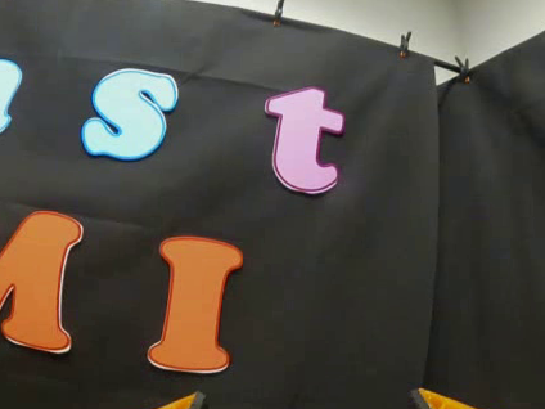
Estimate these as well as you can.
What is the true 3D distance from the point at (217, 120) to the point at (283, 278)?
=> Just about 37.6 cm.
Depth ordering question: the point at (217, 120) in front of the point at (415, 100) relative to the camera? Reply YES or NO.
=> YES
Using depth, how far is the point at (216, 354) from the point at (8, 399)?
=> Just about 44.5 cm.
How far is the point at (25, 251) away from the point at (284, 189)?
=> That's roughly 52.2 cm.
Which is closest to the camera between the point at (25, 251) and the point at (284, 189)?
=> That's the point at (25, 251).
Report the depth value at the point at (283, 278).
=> Somewhere near 79.4 cm.
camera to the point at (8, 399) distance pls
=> It's about 58.8 cm away.
